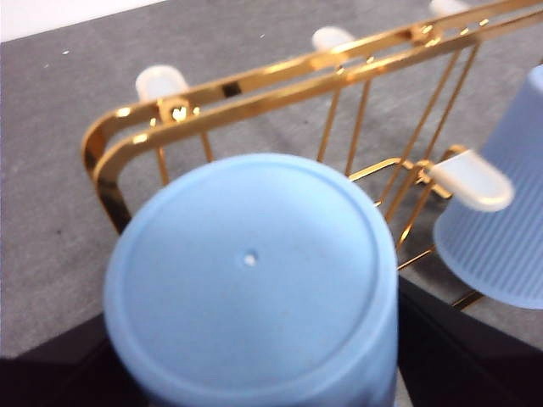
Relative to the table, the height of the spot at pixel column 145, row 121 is 17.2 cm.
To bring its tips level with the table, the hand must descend 12.2 cm.
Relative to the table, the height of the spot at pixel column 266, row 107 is 17.3 cm.
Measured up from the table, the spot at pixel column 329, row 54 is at 17.1 cm.
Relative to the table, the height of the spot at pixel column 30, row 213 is 0.0 cm.
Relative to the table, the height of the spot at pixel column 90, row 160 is 16.8 cm.
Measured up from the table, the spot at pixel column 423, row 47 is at 17.5 cm.
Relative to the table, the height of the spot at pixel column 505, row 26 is 17.2 cm.
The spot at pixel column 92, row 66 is 0.0 cm above the table.
